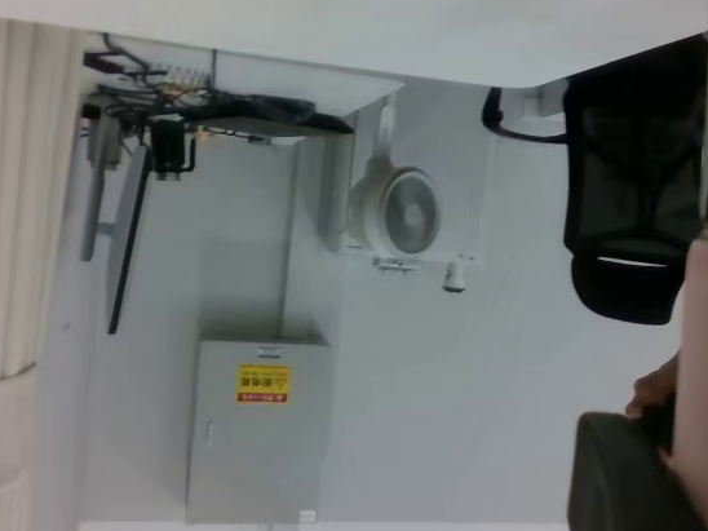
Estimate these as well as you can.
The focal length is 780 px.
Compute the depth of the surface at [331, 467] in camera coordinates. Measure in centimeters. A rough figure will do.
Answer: The distance from the camera to the surface at [331, 467] is 289cm.
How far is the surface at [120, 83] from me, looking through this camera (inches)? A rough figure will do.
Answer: Looking through the camera, the surface at [120, 83] is about 53in away.
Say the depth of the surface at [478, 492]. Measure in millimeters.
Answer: From the viewpoint of this photo, the surface at [478, 492] is 3002mm away.
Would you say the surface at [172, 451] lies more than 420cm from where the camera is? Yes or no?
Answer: no
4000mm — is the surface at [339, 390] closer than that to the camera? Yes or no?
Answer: yes
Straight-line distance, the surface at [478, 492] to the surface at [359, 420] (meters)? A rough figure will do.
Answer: Taking depth into account, the surface at [478, 492] and the surface at [359, 420] are 0.55m apart.
